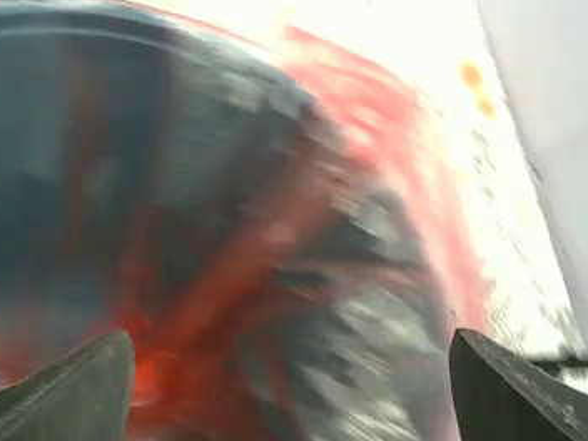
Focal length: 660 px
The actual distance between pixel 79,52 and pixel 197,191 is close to 7.3 cm.
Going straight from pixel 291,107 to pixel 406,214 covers 6.1 cm.
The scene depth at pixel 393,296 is 24.7 cm.
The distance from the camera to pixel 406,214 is 25.4 cm.
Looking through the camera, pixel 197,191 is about 28.2 cm away.
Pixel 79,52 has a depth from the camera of 24.2 cm.
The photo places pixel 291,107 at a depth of 25.8 cm.
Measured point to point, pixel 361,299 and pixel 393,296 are 1.3 cm apart.
